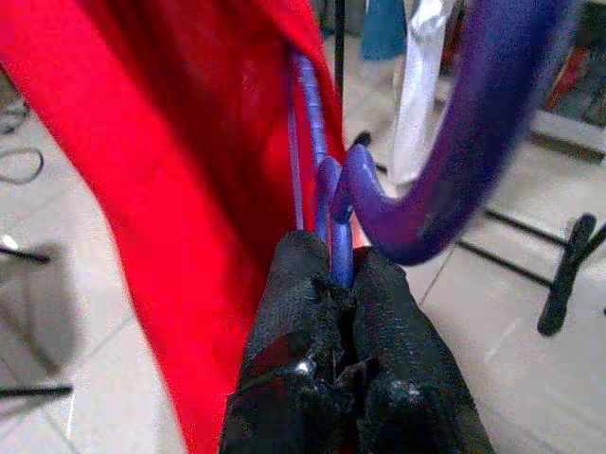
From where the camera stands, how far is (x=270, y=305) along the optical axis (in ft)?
0.218

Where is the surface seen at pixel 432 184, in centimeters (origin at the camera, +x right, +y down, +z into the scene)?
(1.8, -0.5, 5.2)

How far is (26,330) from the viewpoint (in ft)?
3.071

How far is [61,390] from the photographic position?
0.833 meters

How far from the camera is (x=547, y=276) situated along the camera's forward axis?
0.940 meters

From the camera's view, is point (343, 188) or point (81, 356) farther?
point (81, 356)

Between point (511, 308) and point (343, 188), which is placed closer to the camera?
point (343, 188)

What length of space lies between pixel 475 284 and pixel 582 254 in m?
0.245

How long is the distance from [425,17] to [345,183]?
0.720 meters

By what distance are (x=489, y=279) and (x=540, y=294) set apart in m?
0.115

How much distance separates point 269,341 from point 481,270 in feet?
3.332

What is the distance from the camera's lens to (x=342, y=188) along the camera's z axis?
71 mm

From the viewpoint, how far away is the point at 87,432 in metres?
0.777

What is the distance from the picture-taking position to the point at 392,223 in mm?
58

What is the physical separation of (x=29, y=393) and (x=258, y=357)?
1.009 meters

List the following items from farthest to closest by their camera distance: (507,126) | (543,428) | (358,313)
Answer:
(543,428), (358,313), (507,126)

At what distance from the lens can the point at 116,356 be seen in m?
0.868

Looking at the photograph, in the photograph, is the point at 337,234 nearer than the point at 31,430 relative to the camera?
Yes

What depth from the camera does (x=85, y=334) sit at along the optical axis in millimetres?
910

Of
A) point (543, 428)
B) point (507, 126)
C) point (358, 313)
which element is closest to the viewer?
point (507, 126)

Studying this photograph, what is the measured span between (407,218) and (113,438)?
92.0 cm

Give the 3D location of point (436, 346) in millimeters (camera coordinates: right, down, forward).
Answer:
(21, 20, 62)

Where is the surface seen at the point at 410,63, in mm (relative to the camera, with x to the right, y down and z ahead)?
(206, -306, 731)
